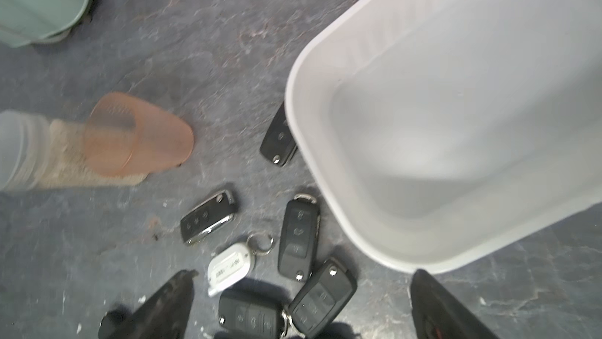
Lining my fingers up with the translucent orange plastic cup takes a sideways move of 14.7 cm left.
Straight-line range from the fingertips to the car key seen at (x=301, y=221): 12.9 cm.
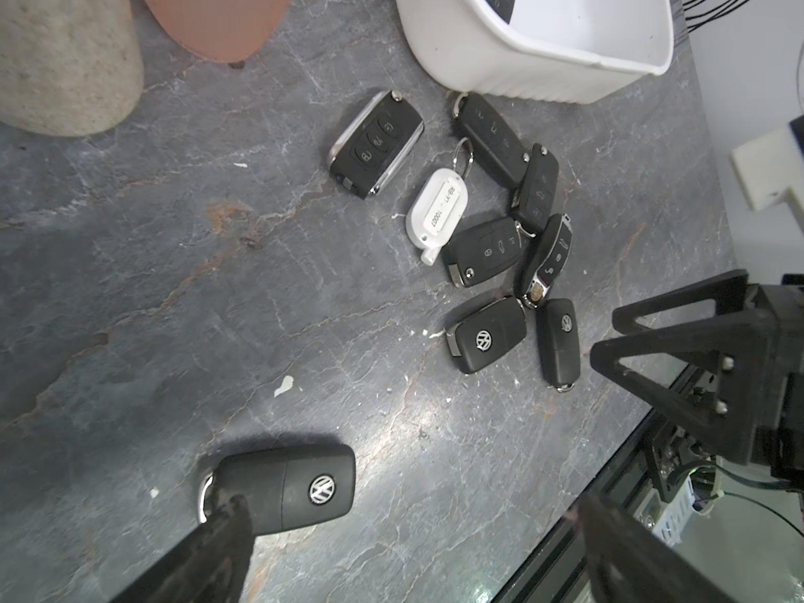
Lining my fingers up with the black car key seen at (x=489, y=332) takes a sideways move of 4.9 cm right.
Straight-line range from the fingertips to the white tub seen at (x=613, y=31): 40.5 cm.
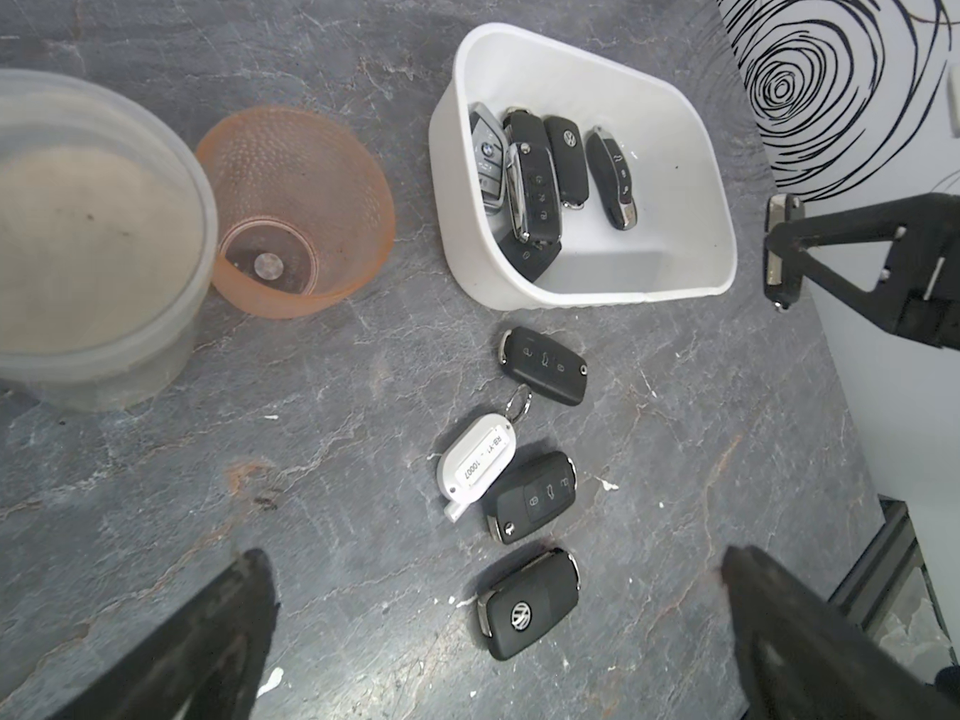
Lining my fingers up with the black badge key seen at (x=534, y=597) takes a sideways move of 2.1 cm right.
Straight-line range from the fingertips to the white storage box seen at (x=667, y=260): 36.8 cm.
